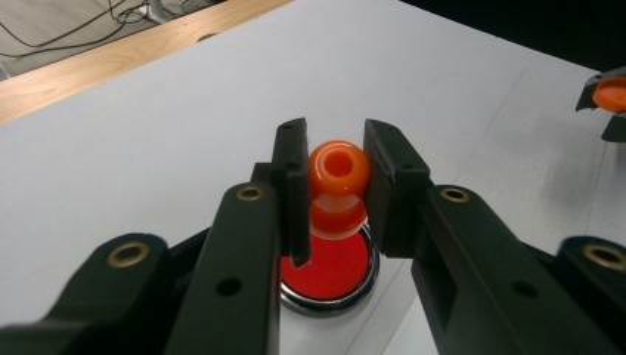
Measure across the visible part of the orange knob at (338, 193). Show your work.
True size: about 3.0 cm
Edges: (338, 141), (338, 237)
Size in pixels = 237 - 141 = 96 px
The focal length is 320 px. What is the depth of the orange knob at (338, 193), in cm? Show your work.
Depth = focal length * true size / size in pixels = 320 * 3.0 / 96 = 10.0 cm
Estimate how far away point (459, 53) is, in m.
0.382
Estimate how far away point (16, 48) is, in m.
1.476
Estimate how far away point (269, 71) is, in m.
0.322
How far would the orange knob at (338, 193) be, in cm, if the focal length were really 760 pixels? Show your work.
Depth = focal length * true size / size in pixels = 760 * 3.0 / 96 = 23.8 cm
